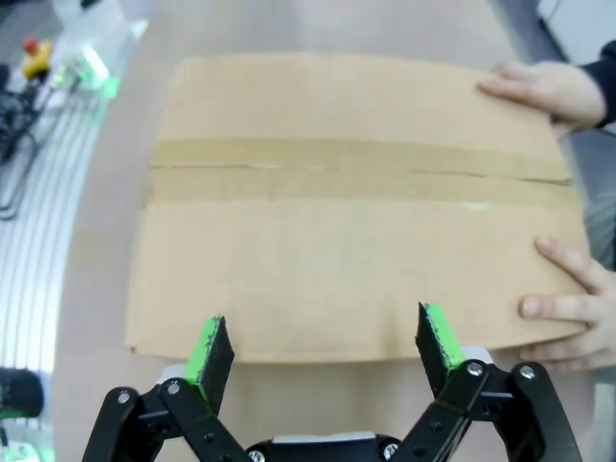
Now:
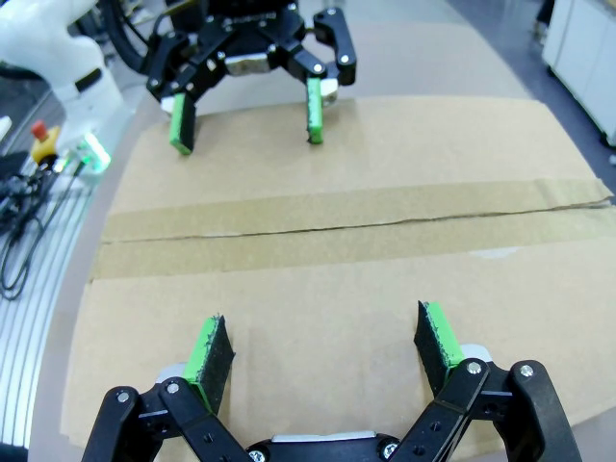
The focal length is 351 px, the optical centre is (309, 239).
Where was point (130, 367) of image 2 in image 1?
[196, 278]
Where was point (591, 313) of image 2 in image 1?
[542, 262]
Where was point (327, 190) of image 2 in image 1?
[353, 138]
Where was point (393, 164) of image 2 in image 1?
[405, 122]
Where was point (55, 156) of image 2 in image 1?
[48, 71]
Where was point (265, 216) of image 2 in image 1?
[303, 155]
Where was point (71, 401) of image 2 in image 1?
[141, 313]
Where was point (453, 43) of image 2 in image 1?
out of view
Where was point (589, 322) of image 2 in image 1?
[539, 268]
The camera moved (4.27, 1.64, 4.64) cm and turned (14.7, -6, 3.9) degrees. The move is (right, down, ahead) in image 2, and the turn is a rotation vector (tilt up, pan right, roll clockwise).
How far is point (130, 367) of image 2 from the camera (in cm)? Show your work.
In image 1: (196, 278)
Lens distortion: too large to triangulate
Estimated depth ≈ 14.3 cm
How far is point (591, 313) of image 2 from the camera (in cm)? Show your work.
In image 1: (542, 262)
Lens distortion: too large to triangulate
Estimated depth ≈ 13.3 cm
